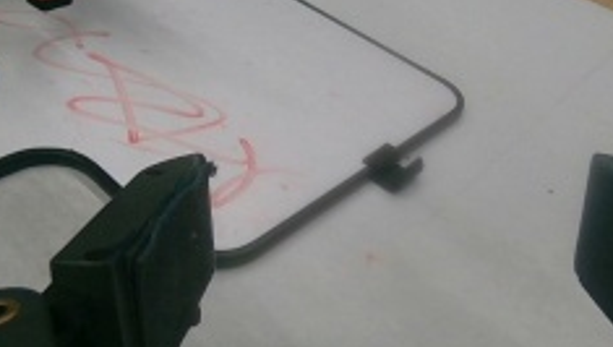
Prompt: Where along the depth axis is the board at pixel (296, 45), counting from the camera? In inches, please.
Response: 11.1 in

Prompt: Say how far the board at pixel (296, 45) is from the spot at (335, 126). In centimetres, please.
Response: 6.5 cm

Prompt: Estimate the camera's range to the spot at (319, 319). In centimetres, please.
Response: 17.0 cm

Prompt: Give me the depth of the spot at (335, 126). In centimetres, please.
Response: 23.6 cm

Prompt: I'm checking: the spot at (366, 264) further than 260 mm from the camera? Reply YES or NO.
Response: NO

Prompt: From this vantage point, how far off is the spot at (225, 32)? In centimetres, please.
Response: 28.1 cm

